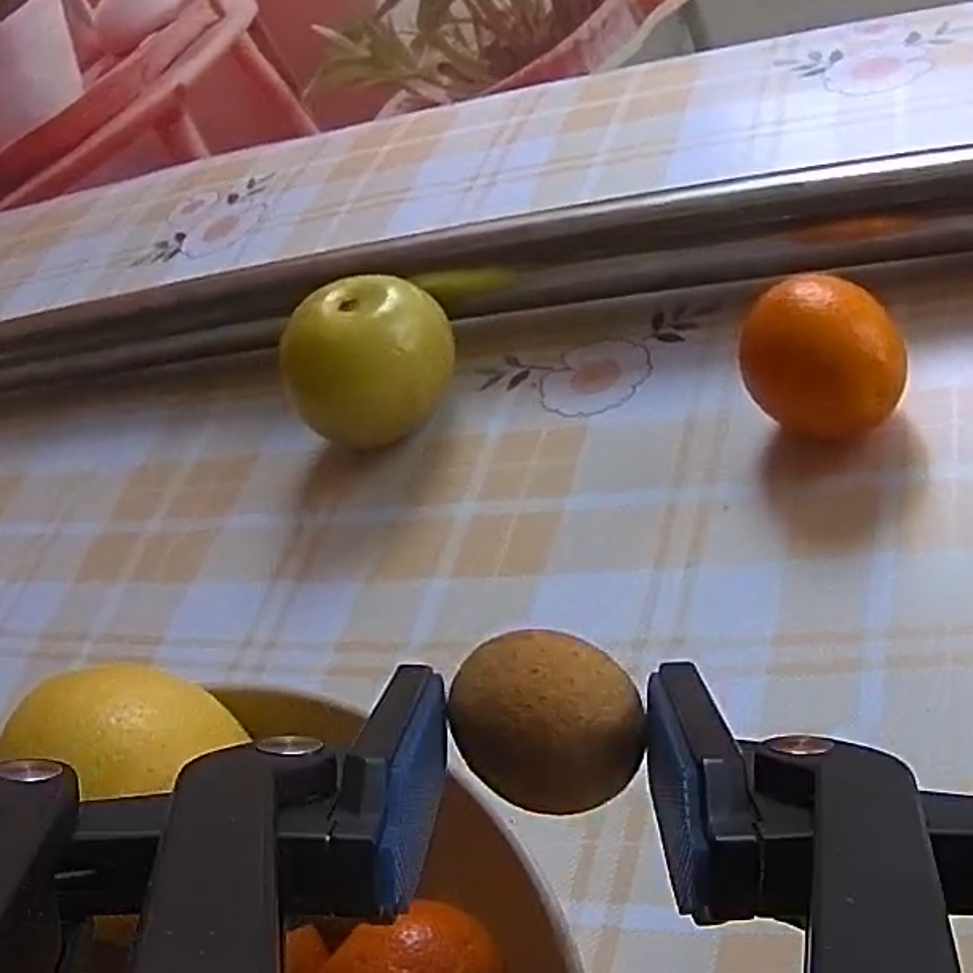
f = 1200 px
Tell me the distance between the camera and the green apple at [365, 344]. Roughly is fine. -> 307 millimetres
Edge to edge, how wide is the tangerine at [826, 366]? Roughly is fine. -> 39 millimetres
To pick up the green apple at [365, 344], how wide is it across? Roughly is fine. -> 47 millimetres
